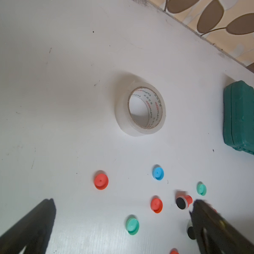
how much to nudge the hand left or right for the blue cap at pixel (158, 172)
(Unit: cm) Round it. 8 centimetres to the right
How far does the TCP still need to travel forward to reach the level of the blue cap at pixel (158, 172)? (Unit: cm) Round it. 18 centimetres
